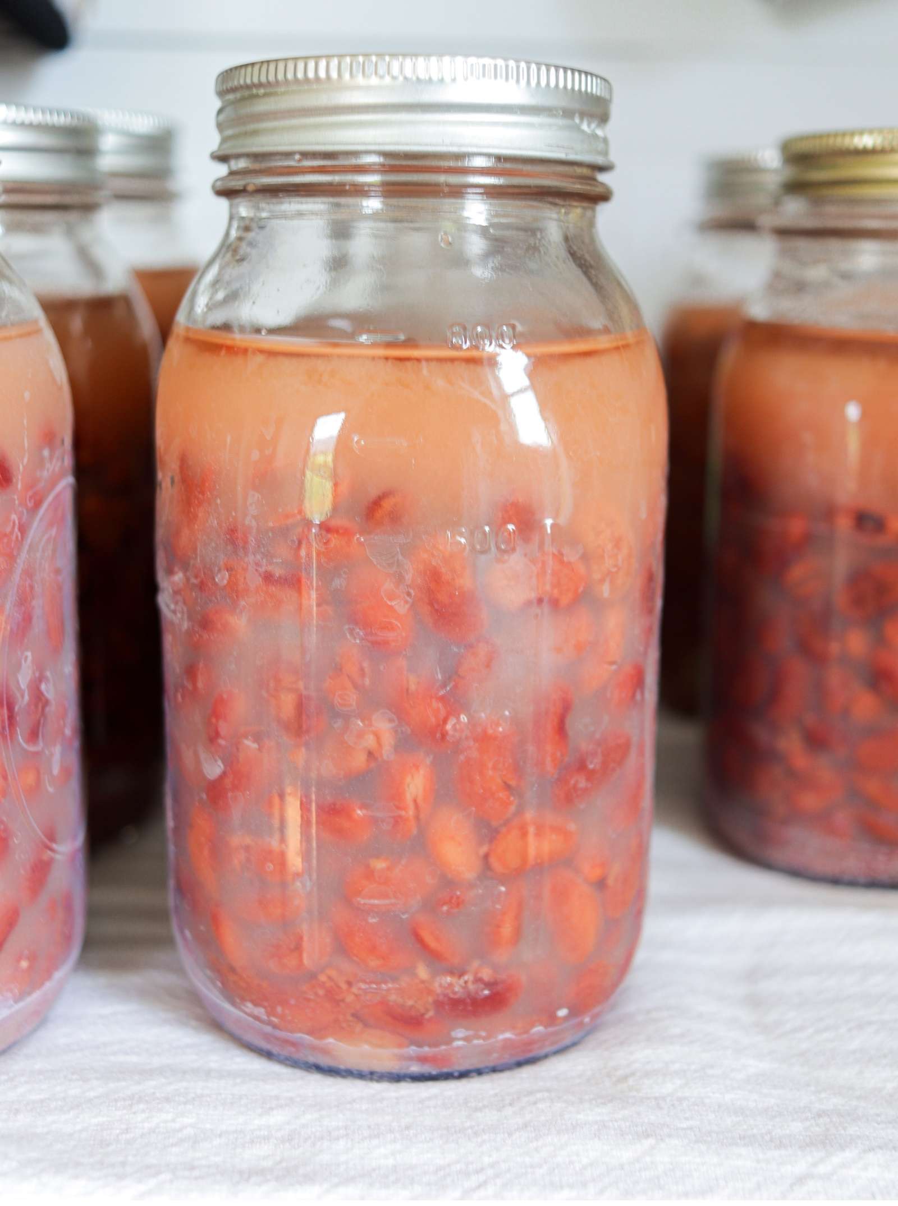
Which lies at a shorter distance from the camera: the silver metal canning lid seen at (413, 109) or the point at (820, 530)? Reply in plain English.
It looks like the silver metal canning lid seen at (413, 109) is nearer.

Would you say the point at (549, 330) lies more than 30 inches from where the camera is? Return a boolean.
False

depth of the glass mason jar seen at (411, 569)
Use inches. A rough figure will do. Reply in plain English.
I'd say 15 inches.

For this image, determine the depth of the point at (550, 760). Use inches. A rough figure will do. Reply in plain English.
Roughly 15 inches from the viewpoint.

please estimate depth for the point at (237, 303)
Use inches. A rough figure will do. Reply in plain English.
15 inches from the camera.

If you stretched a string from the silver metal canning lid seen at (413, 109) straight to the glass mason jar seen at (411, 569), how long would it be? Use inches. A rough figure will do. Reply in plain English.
Roughly 3 inches.

